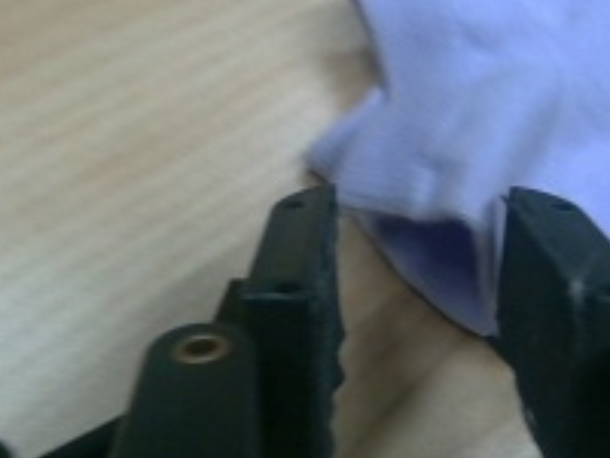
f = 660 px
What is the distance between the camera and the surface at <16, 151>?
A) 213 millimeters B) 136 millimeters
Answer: B
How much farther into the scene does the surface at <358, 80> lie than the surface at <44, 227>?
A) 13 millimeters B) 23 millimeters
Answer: B
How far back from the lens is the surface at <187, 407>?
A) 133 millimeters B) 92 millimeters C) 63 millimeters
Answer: C
